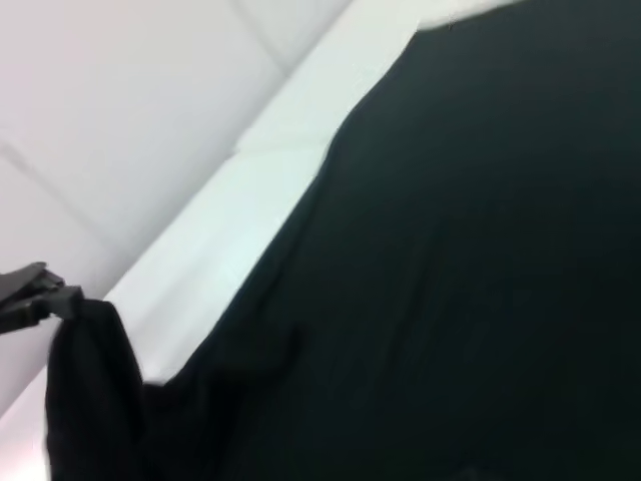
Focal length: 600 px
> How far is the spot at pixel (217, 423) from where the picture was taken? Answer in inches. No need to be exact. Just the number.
19
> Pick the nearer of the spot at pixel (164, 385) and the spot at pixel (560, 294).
spot at pixel (560, 294)
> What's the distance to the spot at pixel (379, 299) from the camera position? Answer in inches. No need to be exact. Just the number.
18
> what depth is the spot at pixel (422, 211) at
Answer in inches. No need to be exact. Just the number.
20
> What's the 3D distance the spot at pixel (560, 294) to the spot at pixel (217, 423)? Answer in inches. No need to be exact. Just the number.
11
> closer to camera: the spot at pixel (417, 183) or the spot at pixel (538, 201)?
spot at pixel (538, 201)
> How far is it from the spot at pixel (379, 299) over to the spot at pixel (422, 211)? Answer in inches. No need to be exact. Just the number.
4
